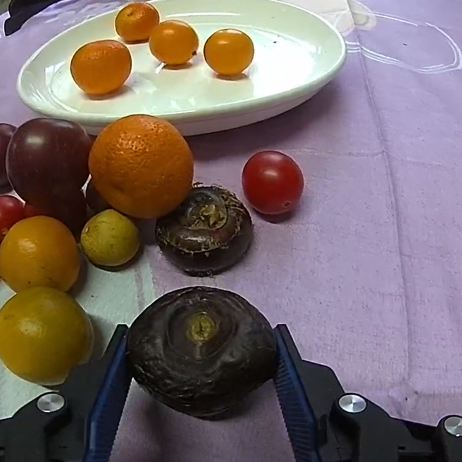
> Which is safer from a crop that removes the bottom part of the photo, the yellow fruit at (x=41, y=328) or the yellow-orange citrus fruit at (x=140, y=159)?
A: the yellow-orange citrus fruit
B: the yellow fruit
A
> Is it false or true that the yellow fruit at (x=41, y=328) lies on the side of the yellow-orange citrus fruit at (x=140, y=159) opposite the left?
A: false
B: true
A
